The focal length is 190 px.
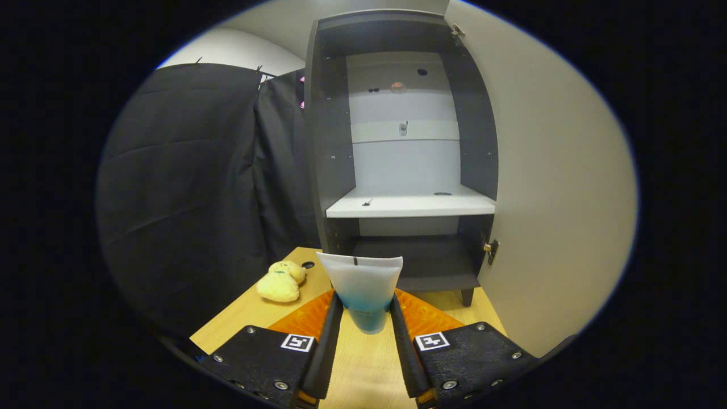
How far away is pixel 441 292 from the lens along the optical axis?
17.91 inches

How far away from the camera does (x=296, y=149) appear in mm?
887

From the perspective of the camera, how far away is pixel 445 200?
1.196 feet

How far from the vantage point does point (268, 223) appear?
0.925 m

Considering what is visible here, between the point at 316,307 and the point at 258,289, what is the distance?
480mm

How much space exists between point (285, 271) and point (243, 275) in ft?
1.817

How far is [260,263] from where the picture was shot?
88.9 centimetres

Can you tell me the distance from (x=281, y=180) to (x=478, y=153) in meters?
0.876

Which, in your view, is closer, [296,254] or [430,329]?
[430,329]

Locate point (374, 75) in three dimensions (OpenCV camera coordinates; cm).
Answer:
(2.3, -53.6, 47.2)

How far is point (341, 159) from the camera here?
1.485 ft

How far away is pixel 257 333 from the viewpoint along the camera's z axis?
6.2 centimetres

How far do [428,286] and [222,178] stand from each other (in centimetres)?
103.6

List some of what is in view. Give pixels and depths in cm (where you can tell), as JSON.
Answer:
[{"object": "wooden table", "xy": [363, 370]}, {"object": "yellow plush toy", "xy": [281, 281], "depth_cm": 45.4}, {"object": "white shelf", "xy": [409, 205], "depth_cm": 34.9}, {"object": "dark grey cabinet", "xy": [330, 142], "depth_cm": 37.3}, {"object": "dark bottom shelf", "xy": [426, 264], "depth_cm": 42.2}]

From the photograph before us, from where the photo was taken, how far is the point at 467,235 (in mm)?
450

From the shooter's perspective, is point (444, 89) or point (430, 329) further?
point (444, 89)

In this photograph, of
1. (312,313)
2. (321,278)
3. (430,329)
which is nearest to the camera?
(430,329)

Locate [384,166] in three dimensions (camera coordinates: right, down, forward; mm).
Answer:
(54, -165, 569)
